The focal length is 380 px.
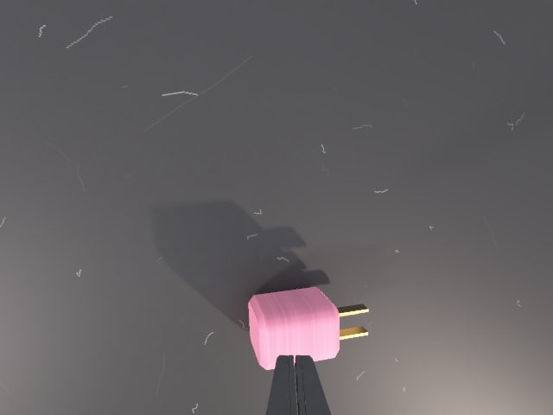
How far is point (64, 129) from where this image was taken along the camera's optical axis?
0.17 metres

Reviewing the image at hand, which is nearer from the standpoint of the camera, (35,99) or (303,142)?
(35,99)

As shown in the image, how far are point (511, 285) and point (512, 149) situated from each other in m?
0.09

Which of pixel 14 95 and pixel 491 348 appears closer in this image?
pixel 14 95

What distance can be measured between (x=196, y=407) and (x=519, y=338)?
0.699ft

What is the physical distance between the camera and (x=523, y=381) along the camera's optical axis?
0.26 meters

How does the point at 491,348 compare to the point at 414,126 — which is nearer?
the point at 414,126

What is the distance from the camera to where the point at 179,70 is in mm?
173

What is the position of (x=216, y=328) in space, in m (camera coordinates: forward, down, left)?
(0.199, 0.064, 0.032)

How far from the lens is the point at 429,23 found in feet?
0.65

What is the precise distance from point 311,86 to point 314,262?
0.09m

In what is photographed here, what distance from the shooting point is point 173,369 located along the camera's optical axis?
0.20 meters

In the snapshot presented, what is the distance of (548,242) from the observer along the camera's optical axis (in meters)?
0.24

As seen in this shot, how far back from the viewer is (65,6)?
15.8cm

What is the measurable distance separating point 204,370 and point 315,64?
169 mm

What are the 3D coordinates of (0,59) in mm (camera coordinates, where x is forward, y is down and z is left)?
(155, -61, 113)

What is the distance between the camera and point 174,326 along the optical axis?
0.19m

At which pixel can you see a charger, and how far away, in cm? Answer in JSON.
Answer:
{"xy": [298, 325], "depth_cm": 17.4}
